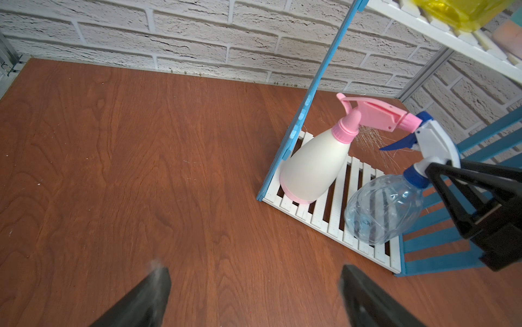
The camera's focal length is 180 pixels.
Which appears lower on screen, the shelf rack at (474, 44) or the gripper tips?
the gripper tips

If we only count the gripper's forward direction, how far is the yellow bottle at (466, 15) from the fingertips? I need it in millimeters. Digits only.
167

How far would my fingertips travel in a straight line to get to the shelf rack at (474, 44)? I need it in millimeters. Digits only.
280

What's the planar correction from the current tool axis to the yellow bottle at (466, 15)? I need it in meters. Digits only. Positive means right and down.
[0.211, -0.134]

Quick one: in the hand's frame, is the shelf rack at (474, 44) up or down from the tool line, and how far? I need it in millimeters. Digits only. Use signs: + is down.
-108

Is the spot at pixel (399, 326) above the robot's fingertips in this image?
no

